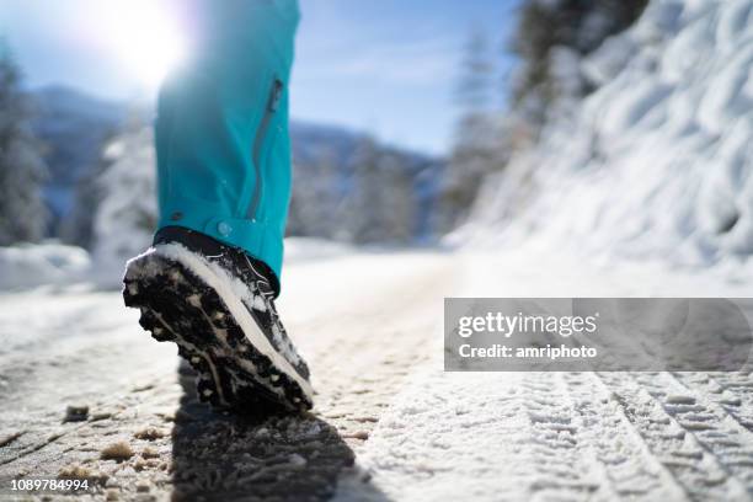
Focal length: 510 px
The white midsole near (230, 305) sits 537mm from the camera.
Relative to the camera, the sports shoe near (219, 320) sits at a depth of 535mm.
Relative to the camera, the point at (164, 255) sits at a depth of 530mm.
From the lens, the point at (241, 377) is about 560mm away.
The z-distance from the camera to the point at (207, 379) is 568mm.
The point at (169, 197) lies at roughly 565mm from the camera.
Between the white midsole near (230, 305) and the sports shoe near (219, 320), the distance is 19mm.
